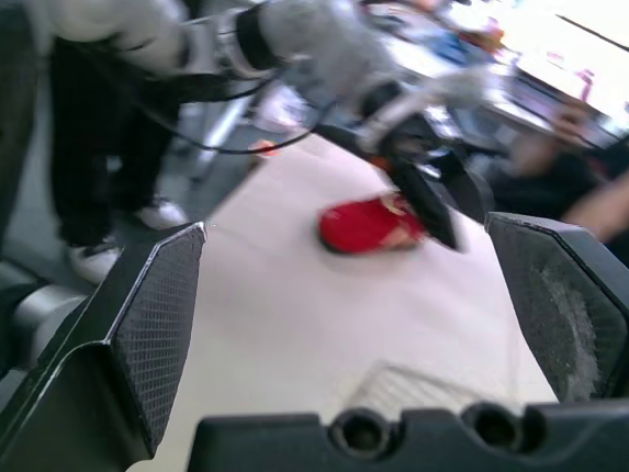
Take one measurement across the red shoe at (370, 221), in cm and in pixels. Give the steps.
Actual span: about 6.3 cm
Edge pixels: (368, 201), (373, 251)
Span in pixels = sqrt((373 - 368)^2 + (251 - 201)^2) = 50 px
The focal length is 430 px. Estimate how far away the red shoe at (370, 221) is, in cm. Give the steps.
Distance from the camera = focal length * actual span / span in pixels = 430 * 6.3 / 50 = 54.2 cm
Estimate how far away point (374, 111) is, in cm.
34.3
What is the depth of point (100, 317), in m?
0.06
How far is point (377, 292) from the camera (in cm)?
49.9
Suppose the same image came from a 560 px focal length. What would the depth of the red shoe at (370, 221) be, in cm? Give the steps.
Distance from the camera = focal length * actual span / span in pixels = 560 * 6.3 / 50 = 70.6 cm
